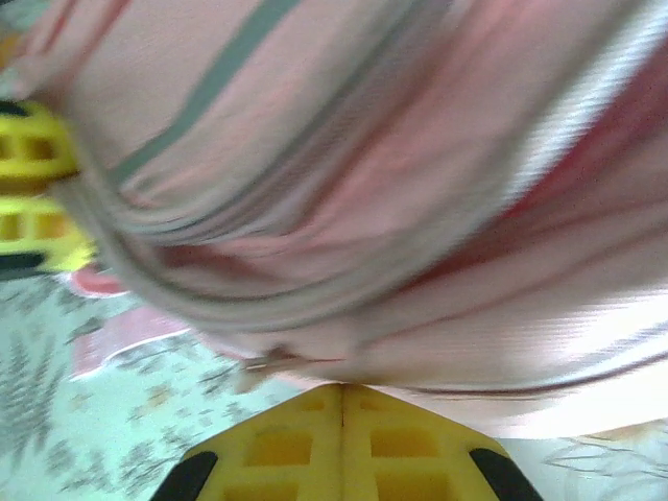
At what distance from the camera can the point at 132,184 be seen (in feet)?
0.362

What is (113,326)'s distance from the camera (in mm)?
243

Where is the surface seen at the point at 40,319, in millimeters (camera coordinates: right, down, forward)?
(-203, 48, 276)

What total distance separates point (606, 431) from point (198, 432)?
166mm

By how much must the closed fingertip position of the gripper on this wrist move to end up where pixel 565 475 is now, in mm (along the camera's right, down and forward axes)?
(72, 37, 36)

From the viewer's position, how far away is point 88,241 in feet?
0.496

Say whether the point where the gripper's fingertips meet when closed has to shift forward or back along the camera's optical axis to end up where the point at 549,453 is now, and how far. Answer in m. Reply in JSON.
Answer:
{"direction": "forward", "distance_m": 0.040}

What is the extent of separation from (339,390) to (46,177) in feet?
0.447

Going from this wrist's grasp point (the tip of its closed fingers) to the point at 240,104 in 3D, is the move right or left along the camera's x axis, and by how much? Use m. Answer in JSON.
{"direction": "left", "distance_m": 0.025}

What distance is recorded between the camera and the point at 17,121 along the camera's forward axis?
14.3 cm

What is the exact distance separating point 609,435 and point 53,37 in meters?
0.268

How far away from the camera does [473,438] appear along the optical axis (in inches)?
2.60

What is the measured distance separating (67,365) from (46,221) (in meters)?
0.143

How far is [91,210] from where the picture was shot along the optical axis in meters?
0.125

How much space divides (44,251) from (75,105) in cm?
5.5

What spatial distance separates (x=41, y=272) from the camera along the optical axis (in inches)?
5.74

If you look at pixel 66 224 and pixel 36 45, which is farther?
pixel 36 45

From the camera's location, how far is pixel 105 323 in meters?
0.247

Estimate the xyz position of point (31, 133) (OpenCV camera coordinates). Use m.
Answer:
(-0.111, -0.043, 0.146)

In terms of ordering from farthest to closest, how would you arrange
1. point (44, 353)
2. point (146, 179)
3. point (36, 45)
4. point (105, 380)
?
point (44, 353) → point (105, 380) → point (36, 45) → point (146, 179)

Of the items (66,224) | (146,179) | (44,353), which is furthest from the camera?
(44,353)

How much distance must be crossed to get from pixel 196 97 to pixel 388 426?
9.5 centimetres

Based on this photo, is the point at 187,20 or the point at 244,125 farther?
the point at 187,20

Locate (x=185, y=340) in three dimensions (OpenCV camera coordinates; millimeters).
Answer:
(-81, 48, 216)

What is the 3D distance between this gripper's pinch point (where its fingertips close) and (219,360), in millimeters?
125

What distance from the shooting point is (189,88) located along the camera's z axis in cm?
11.5

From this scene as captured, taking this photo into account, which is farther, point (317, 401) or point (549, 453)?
point (549, 453)
